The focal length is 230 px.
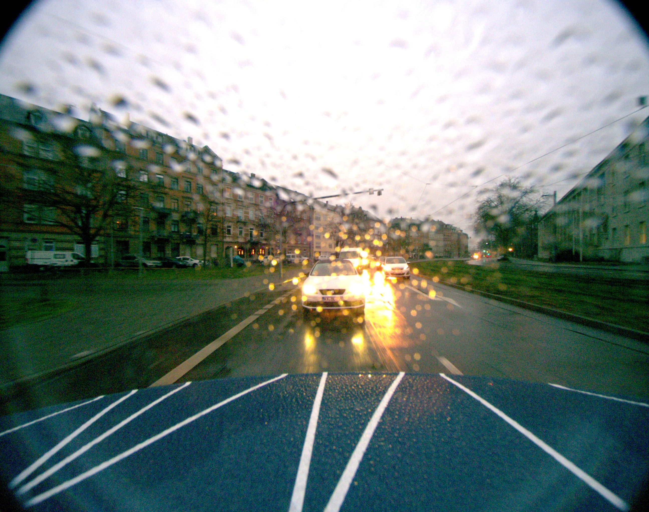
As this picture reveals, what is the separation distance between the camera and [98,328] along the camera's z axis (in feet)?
17.6

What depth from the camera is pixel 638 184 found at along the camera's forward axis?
20.9 m

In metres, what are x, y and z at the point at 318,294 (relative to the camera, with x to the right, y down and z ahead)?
(-0.20, 0.93, 5.85)

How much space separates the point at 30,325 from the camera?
5.53 meters

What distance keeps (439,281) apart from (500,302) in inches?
208

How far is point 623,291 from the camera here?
8.91 m

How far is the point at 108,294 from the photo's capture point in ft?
32.1

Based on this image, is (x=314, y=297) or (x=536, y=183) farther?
(x=536, y=183)

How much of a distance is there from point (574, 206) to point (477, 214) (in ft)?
49.2

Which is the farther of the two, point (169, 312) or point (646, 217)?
point (646, 217)

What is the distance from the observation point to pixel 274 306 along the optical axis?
7.92 m

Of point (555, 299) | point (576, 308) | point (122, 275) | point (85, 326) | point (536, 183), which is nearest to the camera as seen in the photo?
point (85, 326)

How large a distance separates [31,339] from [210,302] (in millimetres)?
4181

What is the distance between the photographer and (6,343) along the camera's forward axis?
4.35 m

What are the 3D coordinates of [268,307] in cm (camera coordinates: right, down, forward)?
(-195, 166, 770)

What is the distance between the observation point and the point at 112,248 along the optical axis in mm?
30155

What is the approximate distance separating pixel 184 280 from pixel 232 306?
844 centimetres

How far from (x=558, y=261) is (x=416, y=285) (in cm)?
2988

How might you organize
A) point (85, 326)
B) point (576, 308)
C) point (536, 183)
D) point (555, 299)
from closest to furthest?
point (85, 326)
point (576, 308)
point (555, 299)
point (536, 183)

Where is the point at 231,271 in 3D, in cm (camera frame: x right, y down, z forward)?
(-929, 129, 2253)

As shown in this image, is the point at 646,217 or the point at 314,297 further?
the point at 646,217

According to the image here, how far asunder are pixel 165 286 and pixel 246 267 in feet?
53.8

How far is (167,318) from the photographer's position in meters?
6.37
